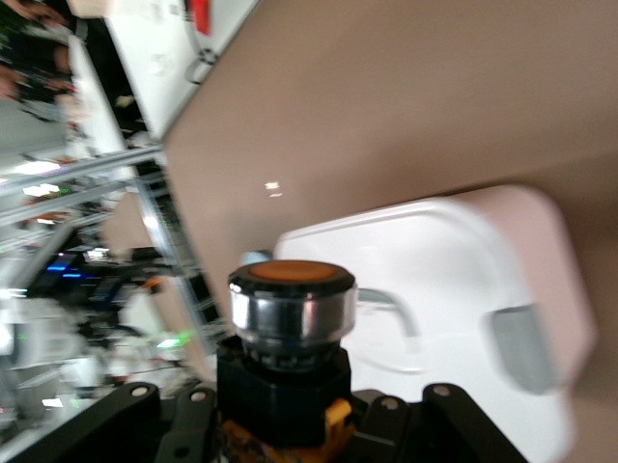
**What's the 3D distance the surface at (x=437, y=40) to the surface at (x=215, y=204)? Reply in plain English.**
The 3D distance between the surface at (x=437, y=40) and the surface at (x=215, y=204) comes to 30.4 inches.

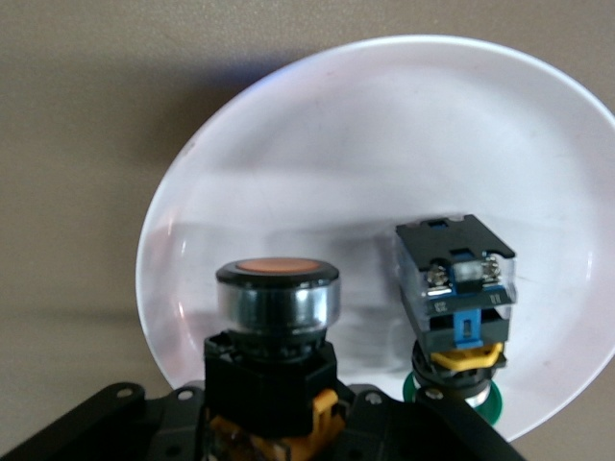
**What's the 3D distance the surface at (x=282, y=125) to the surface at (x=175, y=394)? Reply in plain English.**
The 3D distance between the surface at (x=282, y=125) and the surface at (x=175, y=394) comes to 3.6 inches.

